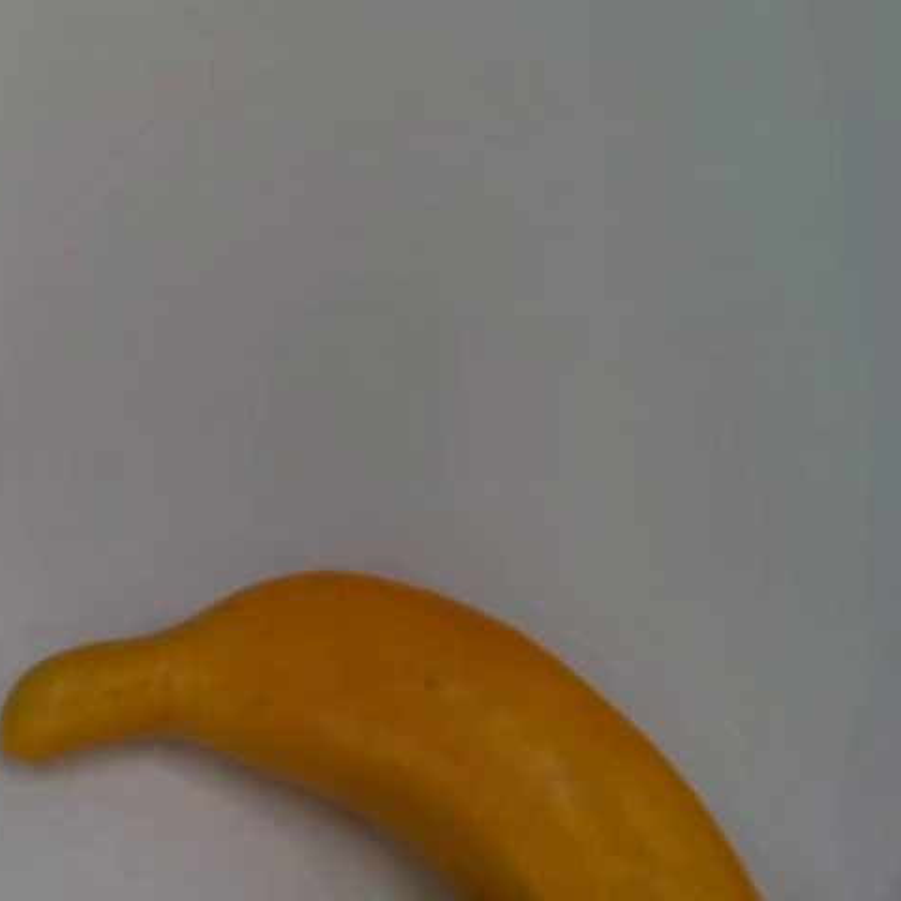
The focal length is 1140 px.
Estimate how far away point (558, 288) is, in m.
0.258
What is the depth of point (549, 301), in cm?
25.6
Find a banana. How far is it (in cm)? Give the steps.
Position in the image: (366, 689)
Edges: (375, 819), (444, 599)
Size in the image = √((444 − 375)² + (819 − 599)²) = 231 px
True size ≈ 3.6 cm
Depth = focal length × true size ÷ size in the image = 1140 × 3.6 ÷ 231 = 17.8 cm
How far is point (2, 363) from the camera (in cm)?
21.3
